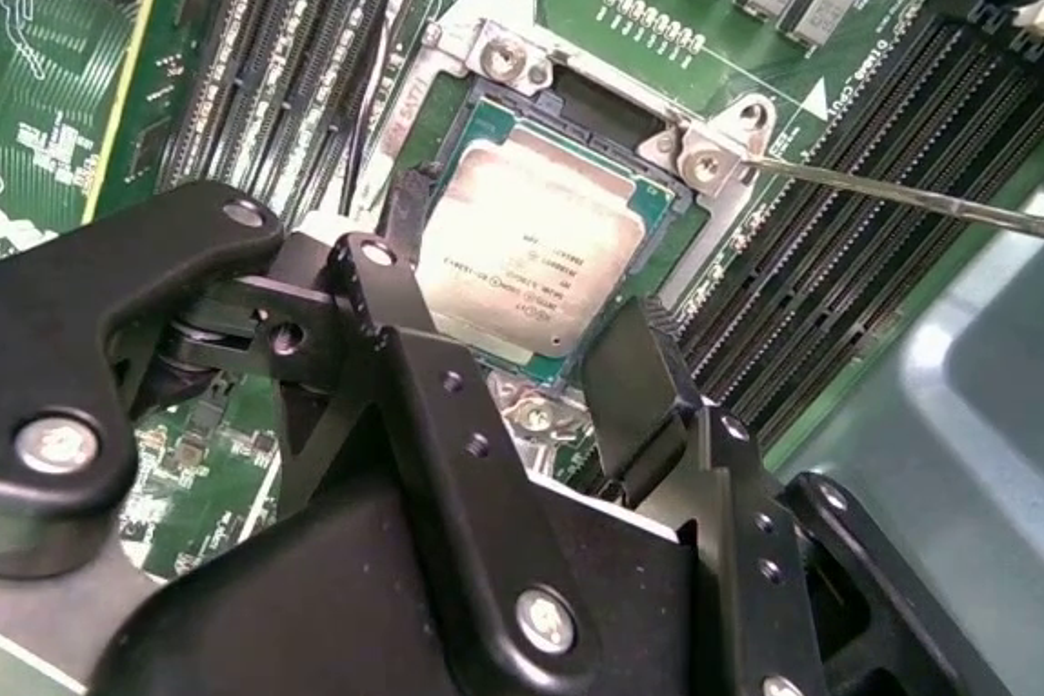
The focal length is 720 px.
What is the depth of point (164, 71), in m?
0.13
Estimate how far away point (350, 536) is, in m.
0.07
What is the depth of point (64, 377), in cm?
6.8
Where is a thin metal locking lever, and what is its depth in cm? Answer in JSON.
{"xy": [910, 195], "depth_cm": 10.5}
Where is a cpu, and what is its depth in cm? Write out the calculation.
Pixel: (519, 240)
Edge pixels: (482, 347), (580, 144)
Size in pixels = sqrt((580 - 482)**2 + (347 - 144)**2) = 225 px
Real size ~ 5.1 cm
Depth = focal length * real size / size in pixels = 720 * 5.1 / 225 = 16.3 cm
